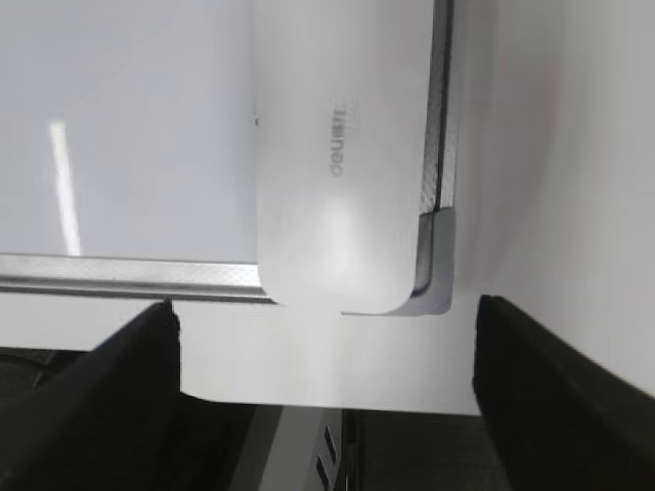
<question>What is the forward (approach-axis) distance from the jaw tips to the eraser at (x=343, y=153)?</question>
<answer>84 mm</answer>
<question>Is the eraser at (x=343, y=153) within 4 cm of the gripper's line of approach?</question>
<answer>yes</answer>
